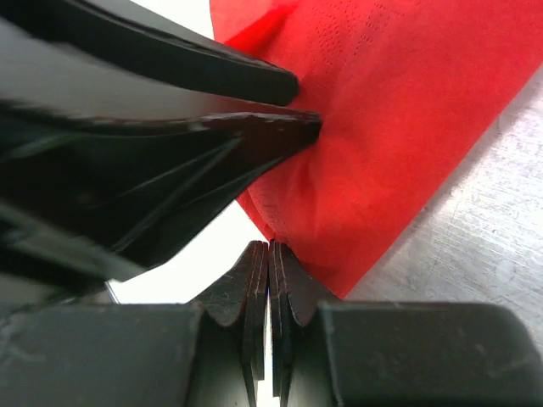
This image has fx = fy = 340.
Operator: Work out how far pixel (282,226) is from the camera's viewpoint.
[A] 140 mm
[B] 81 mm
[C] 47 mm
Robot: [A]
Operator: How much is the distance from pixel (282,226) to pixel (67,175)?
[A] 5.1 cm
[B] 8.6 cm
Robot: [B]
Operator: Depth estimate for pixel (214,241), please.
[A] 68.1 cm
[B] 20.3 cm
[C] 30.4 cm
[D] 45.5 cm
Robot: [B]
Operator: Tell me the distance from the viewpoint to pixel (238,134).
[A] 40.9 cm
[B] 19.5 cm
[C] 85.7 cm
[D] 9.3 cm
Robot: [D]
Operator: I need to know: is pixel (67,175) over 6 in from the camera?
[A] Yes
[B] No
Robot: [B]
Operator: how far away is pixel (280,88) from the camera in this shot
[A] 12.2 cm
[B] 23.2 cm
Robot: [A]
